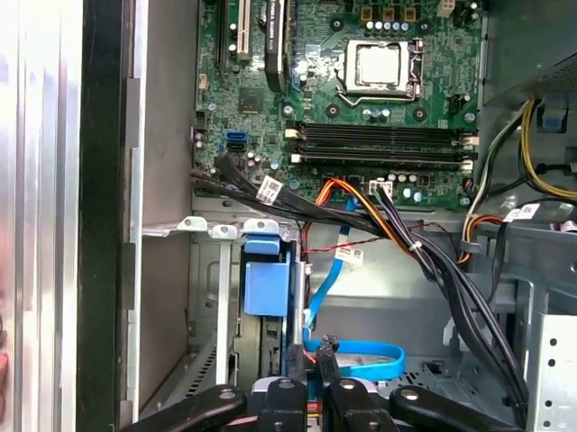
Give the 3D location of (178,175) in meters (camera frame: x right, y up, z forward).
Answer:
(-0.085, 0.036, 0.279)

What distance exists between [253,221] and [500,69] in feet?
0.83

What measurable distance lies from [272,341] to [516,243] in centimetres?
17.7

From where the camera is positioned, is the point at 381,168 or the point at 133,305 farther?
the point at 381,168

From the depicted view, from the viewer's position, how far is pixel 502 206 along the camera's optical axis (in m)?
0.32

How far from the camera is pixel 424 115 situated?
30.5cm

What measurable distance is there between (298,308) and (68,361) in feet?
0.94

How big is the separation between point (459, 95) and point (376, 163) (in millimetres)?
94

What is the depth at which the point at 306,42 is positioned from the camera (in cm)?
30.7

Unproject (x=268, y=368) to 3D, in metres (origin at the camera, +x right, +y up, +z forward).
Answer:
(-0.010, -0.076, 0.183)

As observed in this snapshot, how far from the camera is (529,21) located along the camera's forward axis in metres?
0.25

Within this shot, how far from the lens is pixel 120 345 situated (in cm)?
16.6

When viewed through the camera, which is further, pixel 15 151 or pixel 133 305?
pixel 15 151

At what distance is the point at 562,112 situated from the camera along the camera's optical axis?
12.30 inches

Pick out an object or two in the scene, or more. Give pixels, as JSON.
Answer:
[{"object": "blue cable", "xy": [384, 370]}]

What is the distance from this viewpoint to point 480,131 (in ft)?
1.03

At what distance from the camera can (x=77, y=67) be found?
1.094ft

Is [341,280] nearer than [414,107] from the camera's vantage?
No
